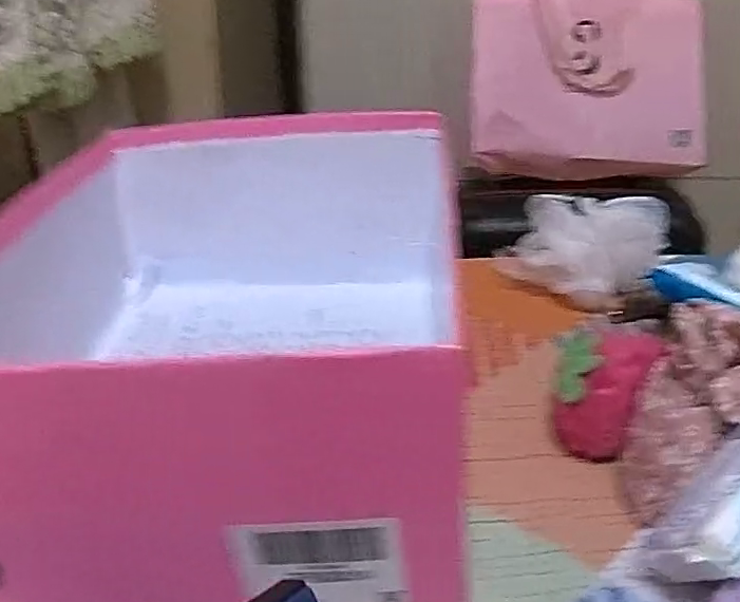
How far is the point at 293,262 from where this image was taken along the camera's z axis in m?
0.487

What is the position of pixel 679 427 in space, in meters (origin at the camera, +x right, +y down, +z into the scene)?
(0.118, 0.048, 0.284)

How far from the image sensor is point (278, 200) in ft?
1.550

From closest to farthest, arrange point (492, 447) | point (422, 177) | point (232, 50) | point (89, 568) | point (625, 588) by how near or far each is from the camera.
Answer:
point (89, 568) → point (625, 588) → point (492, 447) → point (422, 177) → point (232, 50)

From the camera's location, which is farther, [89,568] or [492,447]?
[492,447]

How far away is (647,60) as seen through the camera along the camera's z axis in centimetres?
99.3

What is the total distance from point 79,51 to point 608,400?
3.273 feet

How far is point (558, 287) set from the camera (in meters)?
0.456

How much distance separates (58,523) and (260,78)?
1247mm

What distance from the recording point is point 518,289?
0.479 meters

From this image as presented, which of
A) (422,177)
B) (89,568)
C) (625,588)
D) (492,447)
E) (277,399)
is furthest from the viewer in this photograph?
(422,177)

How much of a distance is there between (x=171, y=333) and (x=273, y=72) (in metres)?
1.053

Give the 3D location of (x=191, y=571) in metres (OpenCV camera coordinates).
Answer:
(-0.058, 0.080, 0.228)

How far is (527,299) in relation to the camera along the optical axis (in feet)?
1.543

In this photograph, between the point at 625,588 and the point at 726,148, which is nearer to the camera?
the point at 625,588

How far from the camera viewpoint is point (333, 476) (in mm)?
209

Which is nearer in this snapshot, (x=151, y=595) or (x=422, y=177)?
(x=151, y=595)

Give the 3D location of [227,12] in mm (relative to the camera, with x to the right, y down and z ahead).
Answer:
(-257, -483, 1257)

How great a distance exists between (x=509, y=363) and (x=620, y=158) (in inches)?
27.08

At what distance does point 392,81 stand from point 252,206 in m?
0.721

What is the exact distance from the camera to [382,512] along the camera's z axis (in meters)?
0.214

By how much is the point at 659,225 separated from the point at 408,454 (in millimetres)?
304

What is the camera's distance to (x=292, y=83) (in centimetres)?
124.5
